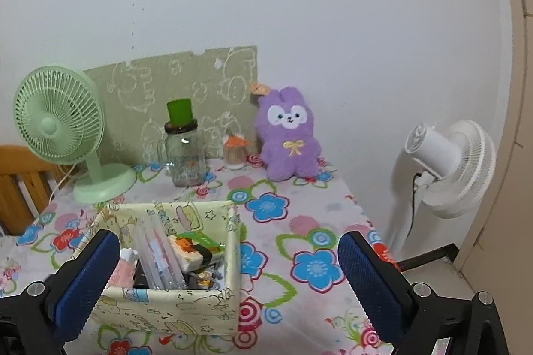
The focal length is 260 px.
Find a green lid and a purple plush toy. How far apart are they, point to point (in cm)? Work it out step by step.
Green lid: at (179, 108), depth ≈ 52.5 cm
Purple plush toy: at (284, 124), depth ≈ 56.7 cm
Difference in the image plane ≈ 22.4 cm
Depth difference = 56.7 − 52.5 = 4.2 cm
Distance = √(difference in the image plane² + depth difference²) = √(22.4² + 4.2²) = 22.8 cm
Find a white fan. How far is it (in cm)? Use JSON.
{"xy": [448, 175], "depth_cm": 52.8}
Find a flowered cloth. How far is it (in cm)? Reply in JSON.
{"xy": [305, 354], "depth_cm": 22.7}
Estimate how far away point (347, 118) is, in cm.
67.5
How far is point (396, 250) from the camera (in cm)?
71.5
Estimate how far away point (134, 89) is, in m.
0.634
